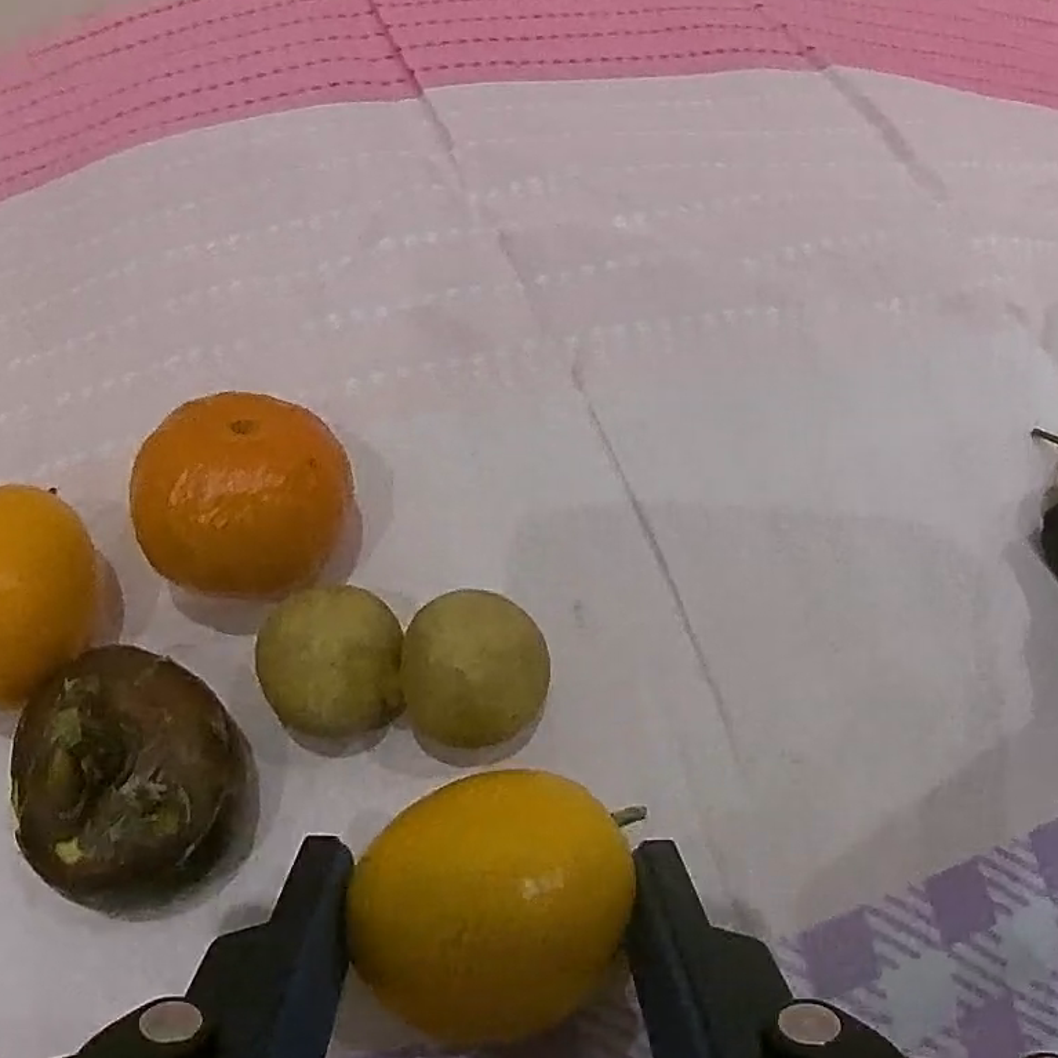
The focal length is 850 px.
(1) Suppose the planner mirrors the frame horizontally. Which side, left or right, holds the dark brown fruit @ <131, 784>?
Solution: right
(2) To move the view from the yellow-orange citrus fruit @ <490, 935> over to the dark brown fruit @ <131, 784>, should the camera pan right or left?
Solution: left
